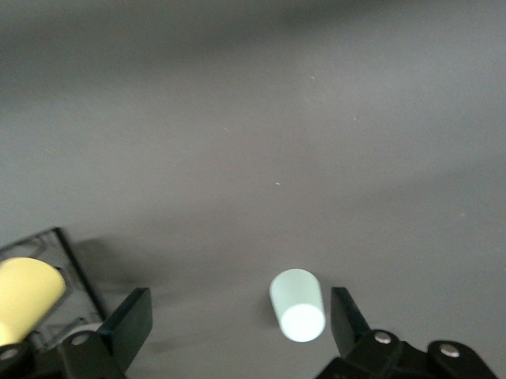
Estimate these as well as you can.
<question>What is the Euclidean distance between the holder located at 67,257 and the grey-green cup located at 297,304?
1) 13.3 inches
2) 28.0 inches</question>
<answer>1</answer>
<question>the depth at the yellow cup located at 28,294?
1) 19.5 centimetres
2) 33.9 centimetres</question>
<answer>2</answer>
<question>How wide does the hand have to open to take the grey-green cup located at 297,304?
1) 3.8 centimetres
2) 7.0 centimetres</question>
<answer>2</answer>
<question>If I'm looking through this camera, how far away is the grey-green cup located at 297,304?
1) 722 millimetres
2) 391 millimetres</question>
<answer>2</answer>
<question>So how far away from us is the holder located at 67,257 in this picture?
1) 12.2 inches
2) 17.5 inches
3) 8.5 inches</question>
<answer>2</answer>
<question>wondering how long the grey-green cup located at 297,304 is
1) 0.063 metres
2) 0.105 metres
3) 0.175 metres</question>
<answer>2</answer>
